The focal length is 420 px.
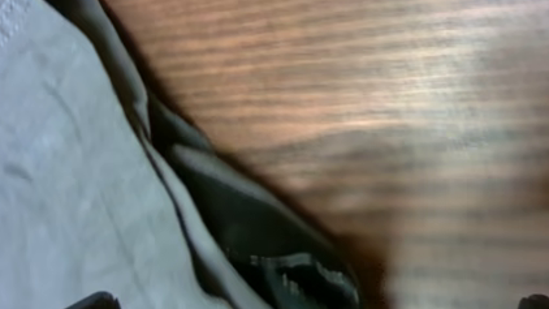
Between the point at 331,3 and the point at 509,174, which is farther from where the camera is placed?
the point at 331,3

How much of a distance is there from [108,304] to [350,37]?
101 mm

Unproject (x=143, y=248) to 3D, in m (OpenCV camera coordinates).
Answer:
(-0.055, 0.040, 0.184)

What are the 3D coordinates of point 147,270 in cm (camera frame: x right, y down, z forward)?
(-5.3, 4.9, 18.4)

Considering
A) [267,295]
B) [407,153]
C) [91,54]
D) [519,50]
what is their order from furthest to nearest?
1. [91,54]
2. [267,295]
3. [407,153]
4. [519,50]

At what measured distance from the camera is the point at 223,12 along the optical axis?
6.27 inches

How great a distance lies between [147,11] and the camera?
17.8 centimetres

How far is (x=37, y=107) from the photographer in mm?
211

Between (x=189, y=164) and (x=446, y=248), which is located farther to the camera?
(x=189, y=164)

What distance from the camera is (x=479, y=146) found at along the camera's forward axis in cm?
11.9

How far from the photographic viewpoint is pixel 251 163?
0.16 m

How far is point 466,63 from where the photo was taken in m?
0.12

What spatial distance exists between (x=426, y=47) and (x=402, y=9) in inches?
0.54

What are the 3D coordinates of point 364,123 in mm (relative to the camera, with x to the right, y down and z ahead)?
(30, -10, 137)

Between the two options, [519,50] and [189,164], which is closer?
[519,50]

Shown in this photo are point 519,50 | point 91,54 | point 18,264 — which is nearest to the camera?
point 519,50

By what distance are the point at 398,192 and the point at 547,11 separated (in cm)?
6.6

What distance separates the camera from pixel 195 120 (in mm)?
174

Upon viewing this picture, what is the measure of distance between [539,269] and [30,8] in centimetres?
22.6

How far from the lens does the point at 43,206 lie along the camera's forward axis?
223 millimetres

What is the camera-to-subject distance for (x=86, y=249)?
8.21 inches
